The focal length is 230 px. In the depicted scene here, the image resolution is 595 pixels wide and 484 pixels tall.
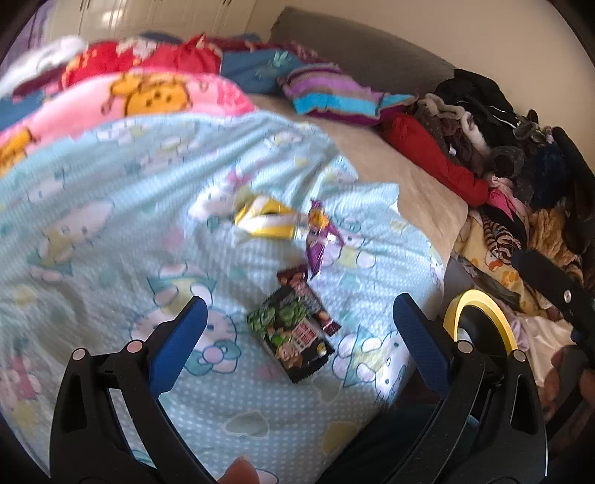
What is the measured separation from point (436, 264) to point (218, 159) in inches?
15.52

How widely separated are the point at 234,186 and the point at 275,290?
0.156m

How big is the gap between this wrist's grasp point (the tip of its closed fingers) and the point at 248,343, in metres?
0.082

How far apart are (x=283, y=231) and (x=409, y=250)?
200 mm

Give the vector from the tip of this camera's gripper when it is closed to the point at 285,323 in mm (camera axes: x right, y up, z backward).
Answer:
(-9, -38, -55)

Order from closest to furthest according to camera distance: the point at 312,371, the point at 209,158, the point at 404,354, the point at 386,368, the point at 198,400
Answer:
the point at 198,400, the point at 312,371, the point at 386,368, the point at 404,354, the point at 209,158

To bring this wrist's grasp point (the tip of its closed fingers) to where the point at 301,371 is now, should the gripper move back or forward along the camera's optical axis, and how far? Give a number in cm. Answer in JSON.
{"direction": "forward", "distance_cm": 3.2}

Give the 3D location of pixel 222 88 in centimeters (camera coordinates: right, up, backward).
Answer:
(-17.2, 34.3, -42.6)

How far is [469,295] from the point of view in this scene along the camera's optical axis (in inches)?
11.08

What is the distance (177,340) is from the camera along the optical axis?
0.077 metres

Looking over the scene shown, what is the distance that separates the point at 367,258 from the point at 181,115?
17.19 inches

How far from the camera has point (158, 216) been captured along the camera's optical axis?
22.3cm

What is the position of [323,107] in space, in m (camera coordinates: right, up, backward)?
(0.080, 0.396, -0.618)

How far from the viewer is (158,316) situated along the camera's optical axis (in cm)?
16.1

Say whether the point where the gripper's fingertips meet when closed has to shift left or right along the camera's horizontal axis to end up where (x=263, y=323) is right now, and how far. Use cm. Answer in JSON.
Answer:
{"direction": "left", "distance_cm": 2.8}

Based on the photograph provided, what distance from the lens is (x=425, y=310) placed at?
27.3cm

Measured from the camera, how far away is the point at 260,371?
162 mm

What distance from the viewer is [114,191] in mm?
213

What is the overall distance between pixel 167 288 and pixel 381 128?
90.7 cm

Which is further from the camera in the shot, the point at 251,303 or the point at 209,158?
the point at 209,158

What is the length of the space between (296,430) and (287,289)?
0.125 metres

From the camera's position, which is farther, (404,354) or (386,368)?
(404,354)

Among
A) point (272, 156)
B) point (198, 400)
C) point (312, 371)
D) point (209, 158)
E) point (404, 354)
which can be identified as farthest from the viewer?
point (272, 156)

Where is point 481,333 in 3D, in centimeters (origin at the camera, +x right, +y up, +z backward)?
(36.3, -18.9, -31.2)

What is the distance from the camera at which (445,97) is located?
2.418 feet

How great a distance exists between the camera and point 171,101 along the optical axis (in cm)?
36.9

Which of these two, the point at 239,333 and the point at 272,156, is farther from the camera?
the point at 272,156
